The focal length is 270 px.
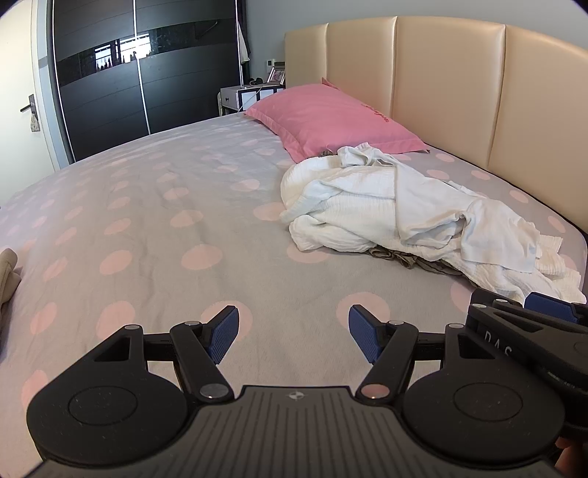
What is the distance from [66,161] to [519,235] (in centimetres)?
290.3

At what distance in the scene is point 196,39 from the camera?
170.9cm

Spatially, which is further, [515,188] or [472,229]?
[515,188]

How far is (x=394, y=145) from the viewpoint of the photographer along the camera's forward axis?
0.799m

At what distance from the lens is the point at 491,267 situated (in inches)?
12.62

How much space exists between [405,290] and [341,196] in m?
0.187

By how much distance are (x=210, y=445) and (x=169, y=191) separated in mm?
738

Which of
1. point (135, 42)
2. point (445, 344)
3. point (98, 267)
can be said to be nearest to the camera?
point (445, 344)

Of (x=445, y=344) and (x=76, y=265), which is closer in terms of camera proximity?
(x=445, y=344)

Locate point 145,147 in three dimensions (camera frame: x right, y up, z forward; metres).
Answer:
(-0.701, 0.470, 1.092)

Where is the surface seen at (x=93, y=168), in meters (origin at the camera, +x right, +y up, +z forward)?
(-0.886, 0.345, 0.935)

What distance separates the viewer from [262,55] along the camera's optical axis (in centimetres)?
177.0

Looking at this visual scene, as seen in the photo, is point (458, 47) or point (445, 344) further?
point (458, 47)

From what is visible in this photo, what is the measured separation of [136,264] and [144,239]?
0.077 metres

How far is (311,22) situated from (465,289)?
1648 millimetres

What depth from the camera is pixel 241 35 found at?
5.791ft

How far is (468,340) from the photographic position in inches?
3.24

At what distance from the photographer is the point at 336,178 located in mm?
458

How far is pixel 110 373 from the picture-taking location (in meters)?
0.061

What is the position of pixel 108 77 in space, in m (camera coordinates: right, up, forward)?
(-1.544, 1.412, 1.544)

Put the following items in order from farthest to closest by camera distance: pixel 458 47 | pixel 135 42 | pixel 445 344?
pixel 135 42 → pixel 458 47 → pixel 445 344

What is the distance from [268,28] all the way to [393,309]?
213.1cm

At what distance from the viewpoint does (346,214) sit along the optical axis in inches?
17.47
